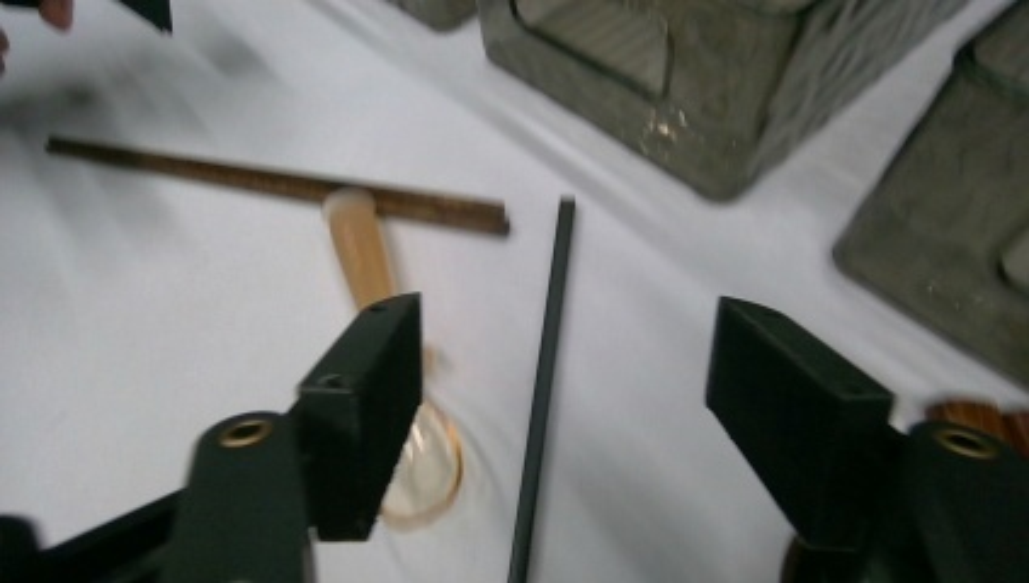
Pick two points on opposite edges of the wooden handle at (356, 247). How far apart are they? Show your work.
True size ≈ 1.6 cm
Edges: (339, 253), (381, 241)
Apparent size = √((381 - 339)² + (253 - 241)²) = 44 px
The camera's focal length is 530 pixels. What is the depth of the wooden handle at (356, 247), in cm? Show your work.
Distance from the camera = focal length × true size / apparent size = 530 × 1.6 / 44 = 19.3 cm
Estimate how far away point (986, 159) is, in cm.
12.3
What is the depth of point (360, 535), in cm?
7.2
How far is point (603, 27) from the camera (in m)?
0.19
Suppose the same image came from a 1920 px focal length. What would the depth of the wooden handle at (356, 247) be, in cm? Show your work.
Distance from the camera = focal length × true size / apparent size = 1920 × 1.6 / 44 = 69.8 cm
